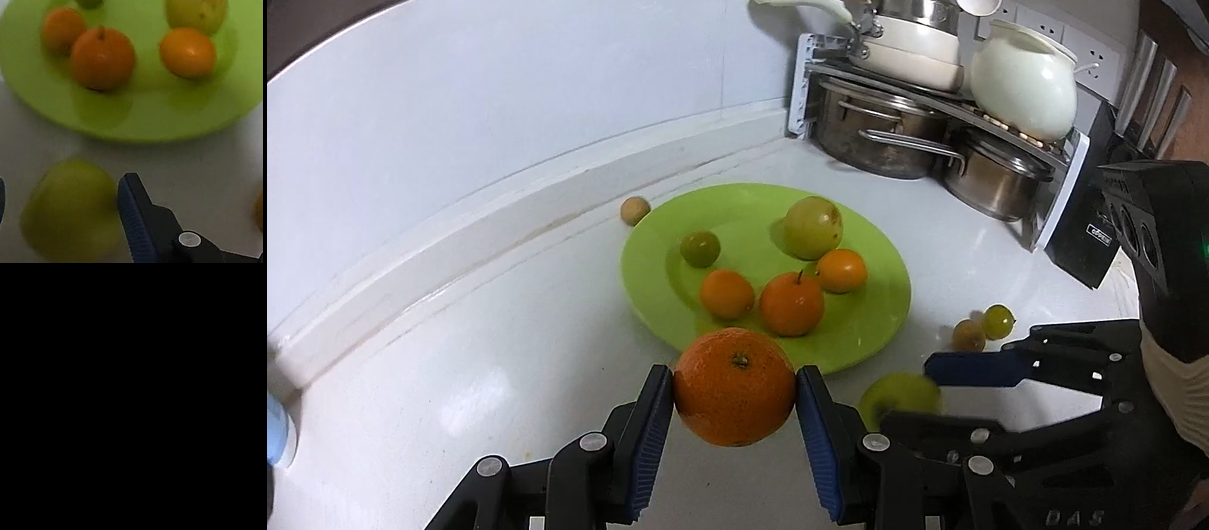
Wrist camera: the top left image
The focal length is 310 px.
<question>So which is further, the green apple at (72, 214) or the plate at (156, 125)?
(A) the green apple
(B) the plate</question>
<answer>(B) the plate</answer>
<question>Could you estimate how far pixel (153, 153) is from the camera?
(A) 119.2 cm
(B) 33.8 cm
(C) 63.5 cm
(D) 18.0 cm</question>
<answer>(D) 18.0 cm</answer>
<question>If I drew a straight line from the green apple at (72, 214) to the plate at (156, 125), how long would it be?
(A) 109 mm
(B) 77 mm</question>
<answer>(B) 77 mm</answer>
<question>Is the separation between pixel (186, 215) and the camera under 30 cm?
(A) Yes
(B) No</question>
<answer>(A) Yes</answer>
